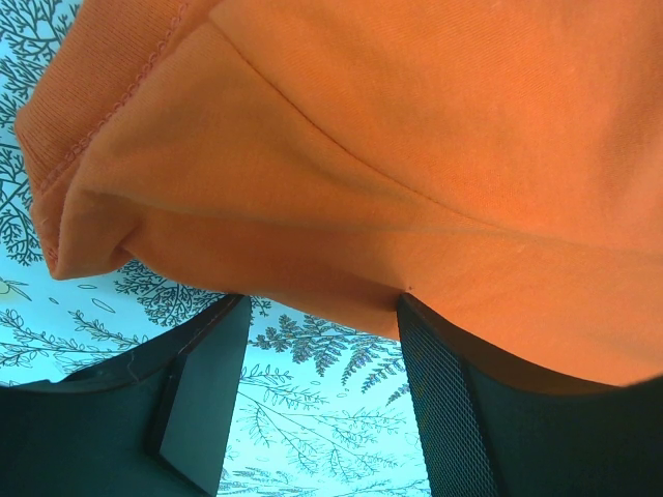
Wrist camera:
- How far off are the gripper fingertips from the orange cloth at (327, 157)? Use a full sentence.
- The orange cloth at (327, 157) sits 61 mm from the gripper's fingertips.
